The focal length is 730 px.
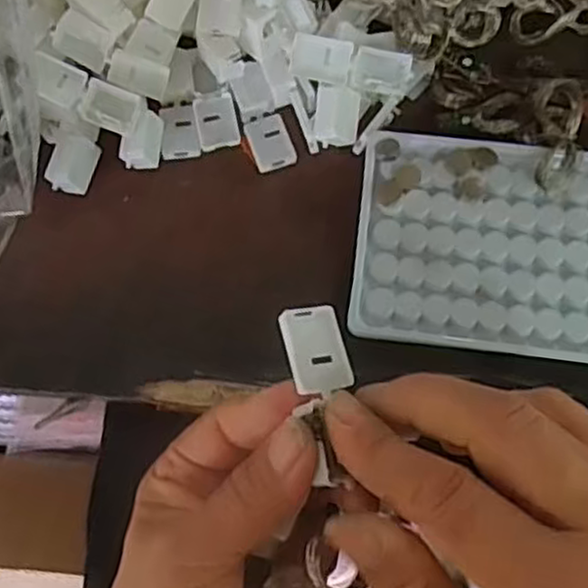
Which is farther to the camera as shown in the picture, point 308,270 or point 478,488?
point 308,270

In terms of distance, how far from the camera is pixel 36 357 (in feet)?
1.072

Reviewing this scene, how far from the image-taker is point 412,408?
0.216 meters

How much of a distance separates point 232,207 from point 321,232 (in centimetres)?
4.5

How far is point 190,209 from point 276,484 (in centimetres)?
16.8

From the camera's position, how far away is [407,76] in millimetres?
335

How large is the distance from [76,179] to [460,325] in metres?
0.189

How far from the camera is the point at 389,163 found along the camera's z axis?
32.7cm

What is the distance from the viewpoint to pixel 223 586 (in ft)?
0.751

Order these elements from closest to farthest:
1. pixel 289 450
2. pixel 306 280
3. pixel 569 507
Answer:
pixel 569 507, pixel 289 450, pixel 306 280

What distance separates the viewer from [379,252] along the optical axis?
1.046ft

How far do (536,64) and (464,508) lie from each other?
9.84 inches

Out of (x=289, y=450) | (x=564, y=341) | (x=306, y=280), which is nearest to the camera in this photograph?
(x=289, y=450)

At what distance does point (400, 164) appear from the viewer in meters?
0.327

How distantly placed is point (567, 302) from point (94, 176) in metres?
0.222

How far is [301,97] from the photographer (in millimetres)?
345

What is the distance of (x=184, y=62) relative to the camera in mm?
358

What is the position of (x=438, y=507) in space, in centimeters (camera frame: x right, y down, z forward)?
(3.7, 5.5, 19.2)

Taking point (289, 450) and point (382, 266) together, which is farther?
point (382, 266)

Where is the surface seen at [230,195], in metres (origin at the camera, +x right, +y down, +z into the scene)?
(-0.031, -0.048, 0.350)

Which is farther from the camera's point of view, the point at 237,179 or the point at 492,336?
the point at 237,179

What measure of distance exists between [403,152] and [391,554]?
0.189 meters

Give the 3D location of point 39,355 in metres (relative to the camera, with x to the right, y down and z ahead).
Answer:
(-0.116, 0.028, 0.327)
